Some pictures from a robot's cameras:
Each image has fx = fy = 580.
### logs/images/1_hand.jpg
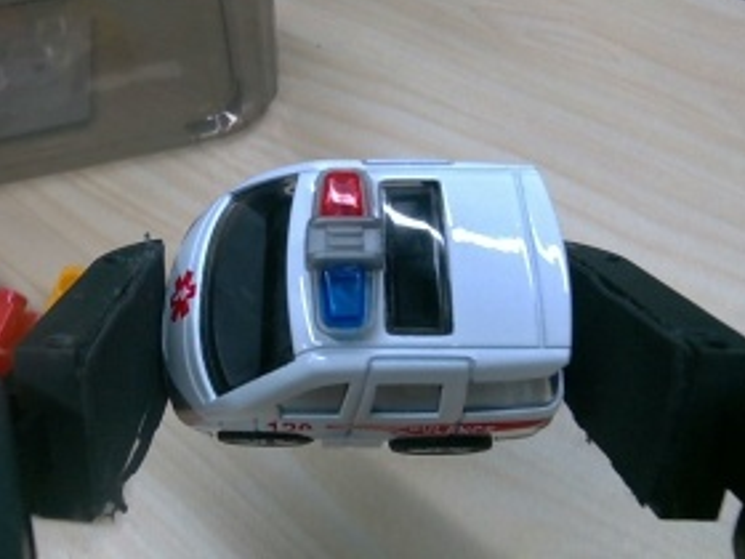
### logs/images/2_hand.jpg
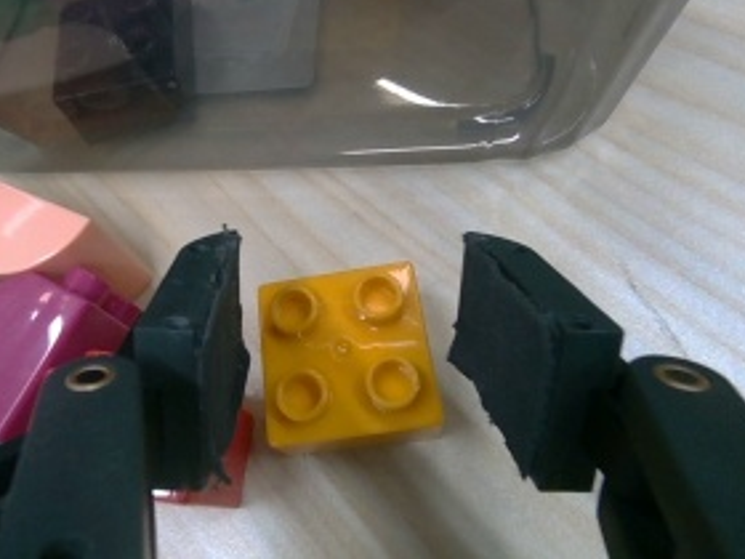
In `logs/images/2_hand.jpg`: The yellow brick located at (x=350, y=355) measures 2.6 cm across.
